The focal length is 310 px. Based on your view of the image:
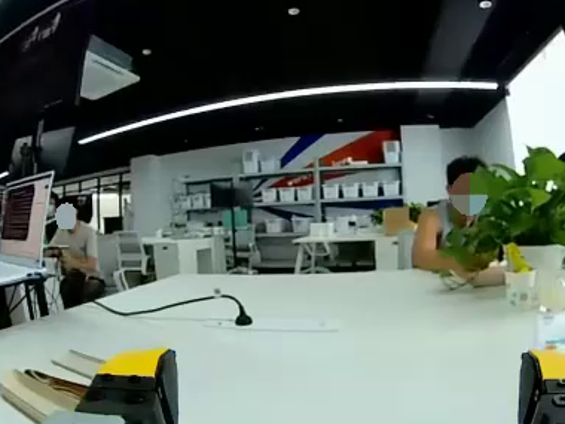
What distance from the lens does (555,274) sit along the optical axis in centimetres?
44.0

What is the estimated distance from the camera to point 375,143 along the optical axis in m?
5.239

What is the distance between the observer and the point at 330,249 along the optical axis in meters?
4.107

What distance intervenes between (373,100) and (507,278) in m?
4.700

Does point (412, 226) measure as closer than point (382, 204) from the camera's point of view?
Yes

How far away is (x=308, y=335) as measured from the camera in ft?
1.806

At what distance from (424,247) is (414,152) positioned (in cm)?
425.8

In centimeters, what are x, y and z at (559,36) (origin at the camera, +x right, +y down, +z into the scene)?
(261.3, -182.3, 180.8)

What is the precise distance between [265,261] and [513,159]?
4206mm

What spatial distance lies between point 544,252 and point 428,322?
0.313m

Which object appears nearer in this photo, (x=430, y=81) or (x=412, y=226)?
(x=412, y=226)

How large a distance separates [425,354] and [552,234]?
0.437 m

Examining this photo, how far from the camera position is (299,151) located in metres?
5.587

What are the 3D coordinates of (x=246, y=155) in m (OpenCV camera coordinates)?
(-0.686, -1.022, 5.667)

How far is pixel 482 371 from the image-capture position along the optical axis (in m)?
0.312

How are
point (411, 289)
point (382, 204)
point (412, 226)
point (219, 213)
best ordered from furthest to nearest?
point (219, 213), point (382, 204), point (412, 226), point (411, 289)

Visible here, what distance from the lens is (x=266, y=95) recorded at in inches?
157.70

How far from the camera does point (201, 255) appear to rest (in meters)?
3.887

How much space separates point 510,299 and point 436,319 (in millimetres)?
170

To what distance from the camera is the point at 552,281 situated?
442mm

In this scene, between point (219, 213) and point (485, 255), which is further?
point (219, 213)

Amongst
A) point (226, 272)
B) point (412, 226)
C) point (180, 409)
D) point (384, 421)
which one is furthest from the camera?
point (226, 272)

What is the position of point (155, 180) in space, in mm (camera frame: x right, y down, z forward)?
(-2558, -604, 5873)
